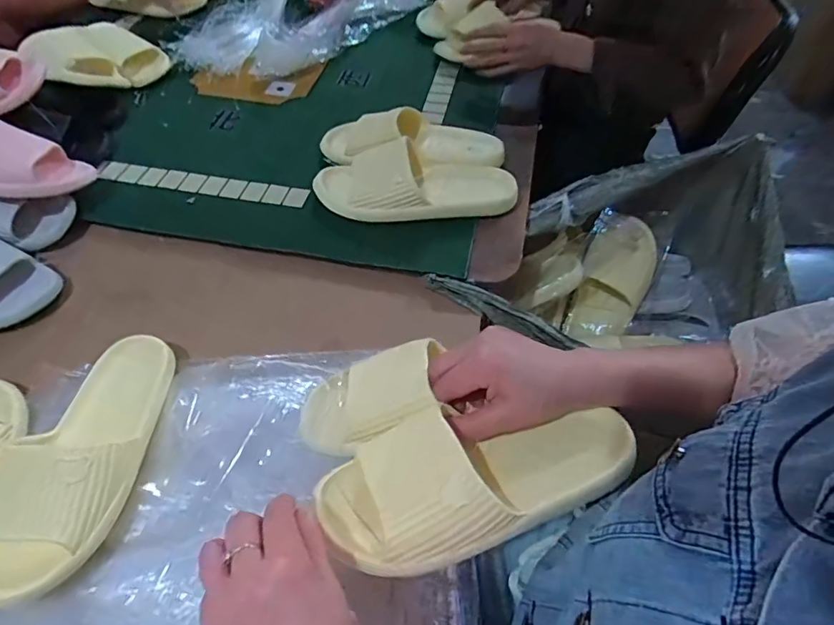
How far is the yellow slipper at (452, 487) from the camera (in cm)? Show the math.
Opposite edges: (331, 547), (617, 412)
True size across the line of sight ≈ 24.0 cm
Apparent size = √((617 - 331)² + (547 - 412)²) = 316 px
Focal length ≈ 490 px
Depth = focal length · true size / apparent size = 490 · 24.0 / 316 = 37.2 cm
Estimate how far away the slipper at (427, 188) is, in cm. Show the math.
Opposite edges: (312, 190), (514, 178)
True size across the line of sight ≈ 27.3 cm
Apparent size = √((514 - 312)² + (190 - 178)²) = 202 px
Depth = focal length · true size / apparent size = 490 · 27.3 / 202 = 66.2 cm
